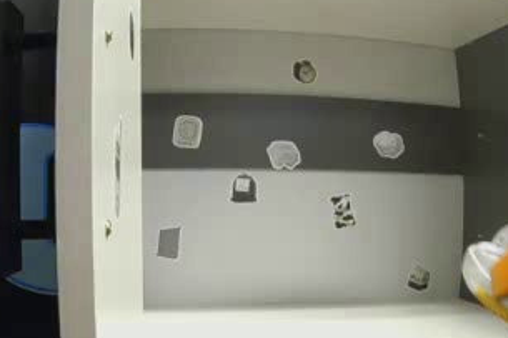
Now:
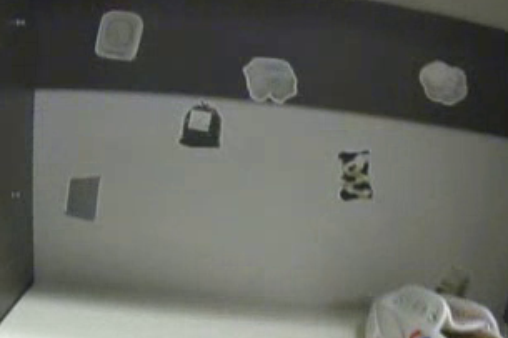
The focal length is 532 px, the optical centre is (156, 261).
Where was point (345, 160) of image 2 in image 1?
[335, 202]
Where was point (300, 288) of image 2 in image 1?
[319, 290]
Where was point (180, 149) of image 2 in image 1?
[231, 204]
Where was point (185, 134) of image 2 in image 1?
[234, 194]
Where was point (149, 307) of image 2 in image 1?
[224, 308]
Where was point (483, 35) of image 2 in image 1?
[411, 109]
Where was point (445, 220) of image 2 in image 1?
[405, 232]
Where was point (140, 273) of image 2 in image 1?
[213, 290]
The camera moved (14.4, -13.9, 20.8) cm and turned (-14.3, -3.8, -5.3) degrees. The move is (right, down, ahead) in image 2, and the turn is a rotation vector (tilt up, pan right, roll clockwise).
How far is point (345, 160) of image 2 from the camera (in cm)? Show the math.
Same point in image 1: (335, 202)
Lens distortion: too large to triangulate
Depth ≈ 43.6 cm
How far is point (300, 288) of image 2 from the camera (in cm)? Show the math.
Same point in image 1: (319, 290)
Lens distortion: too large to triangulate
Depth ≈ 49.0 cm
